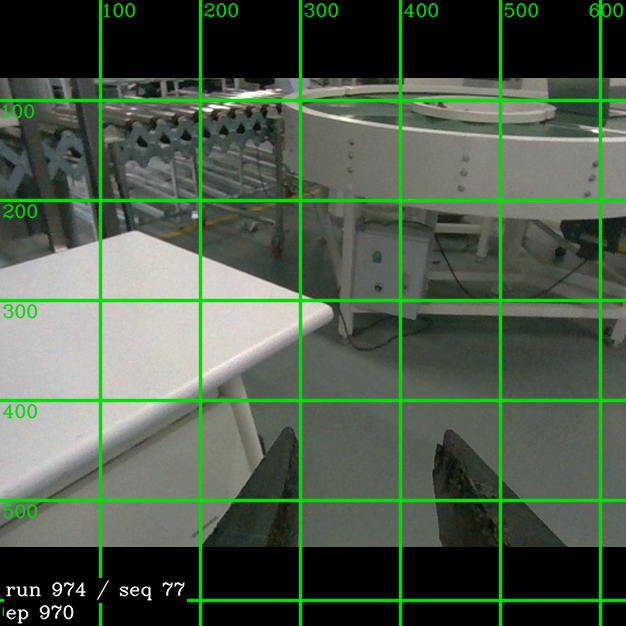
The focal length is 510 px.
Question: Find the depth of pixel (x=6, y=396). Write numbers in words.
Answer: five hundred thirty-three millimetres

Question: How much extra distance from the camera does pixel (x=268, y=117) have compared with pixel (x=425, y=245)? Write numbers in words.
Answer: seven hundred twenty-eight millimetres

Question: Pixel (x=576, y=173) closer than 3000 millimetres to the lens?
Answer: yes

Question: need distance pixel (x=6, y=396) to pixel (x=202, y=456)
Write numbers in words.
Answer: two hundred ninety-one millimetres

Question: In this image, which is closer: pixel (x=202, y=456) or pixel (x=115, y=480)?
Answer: pixel (x=115, y=480)

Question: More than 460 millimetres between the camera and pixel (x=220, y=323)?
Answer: yes

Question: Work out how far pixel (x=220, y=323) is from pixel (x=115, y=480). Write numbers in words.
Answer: two hundred thirty-nine millimetres

